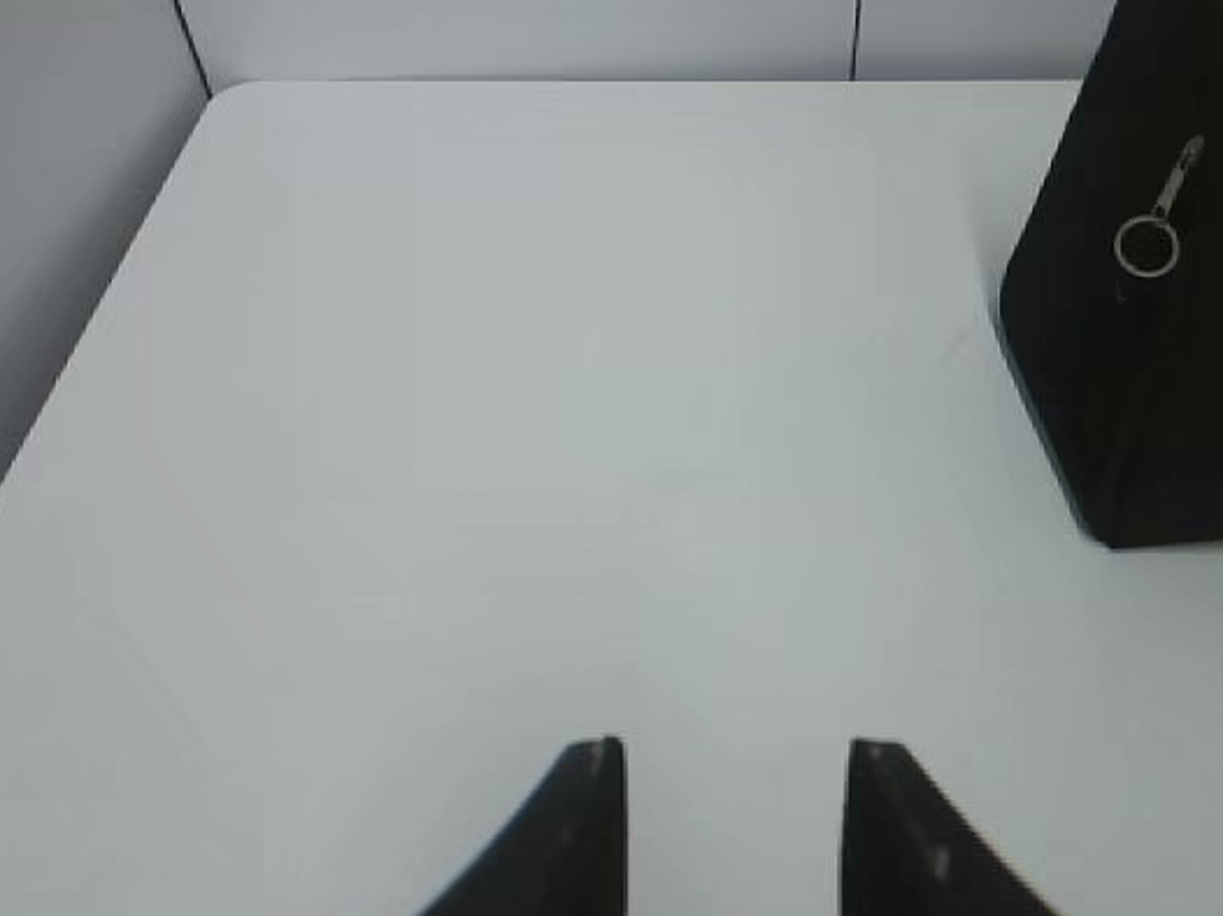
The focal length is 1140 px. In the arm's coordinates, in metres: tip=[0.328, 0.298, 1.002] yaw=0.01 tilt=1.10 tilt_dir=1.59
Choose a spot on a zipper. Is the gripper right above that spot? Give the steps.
Zipper: at (1163, 215)
Where the gripper would land: below the picture
Error right in the picture ≈ 0.143 m
Error up in the picture ≈ 0.280 m
Picture right, in the arm's axes = (cos(yaw), sin(yaw)) = (cos(0.01), sin(0.01)) = (1.000, 0.010)
Picture up, in the arm's axes = (-sin(yaw), cos(yaw)) = (-0.010, 1.000)
Move = error right * picture right + error up * picture up = 0.143 * (1.000, 0.010) + 0.280 * (-0.010, 1.000) = (0.140, 0.281) m
Target = tip + move = (0.328, 0.298) + (0.140, 0.281) = (0.468, 0.579) m
Length of the move = sqrt(0.140^2 + 0.281^2) = 0.314 m
Lined up (within 0.02 m)? 0.314 >= 0.02, so no
